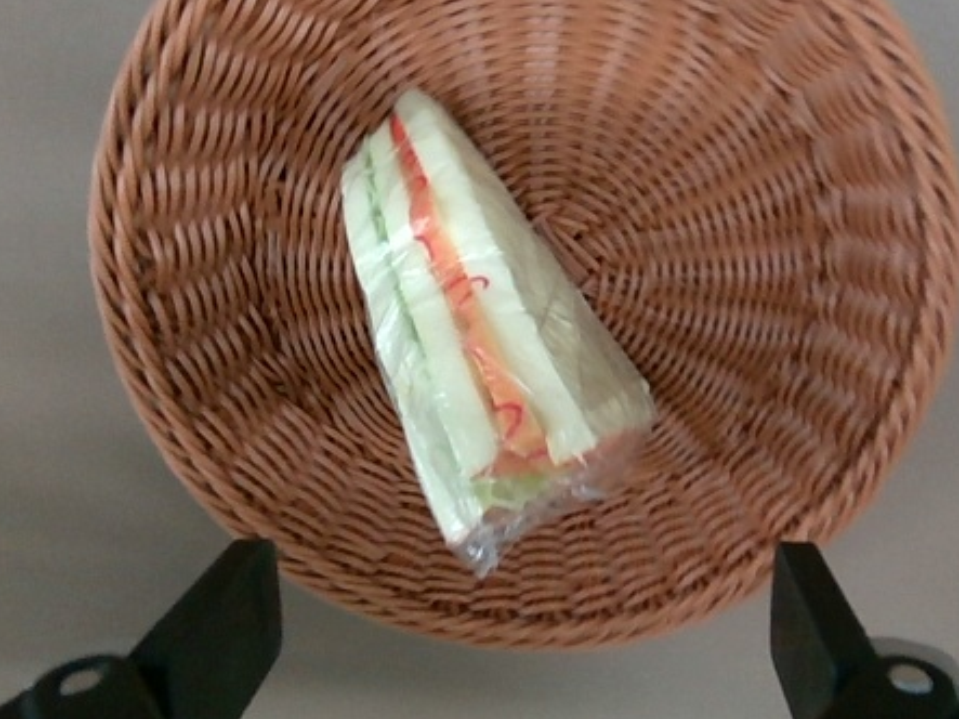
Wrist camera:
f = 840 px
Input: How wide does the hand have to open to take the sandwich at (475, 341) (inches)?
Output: 2.7
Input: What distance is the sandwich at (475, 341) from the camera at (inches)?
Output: 9.3
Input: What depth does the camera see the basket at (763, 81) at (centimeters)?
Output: 30.5
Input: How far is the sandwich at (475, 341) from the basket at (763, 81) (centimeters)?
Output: 14.7
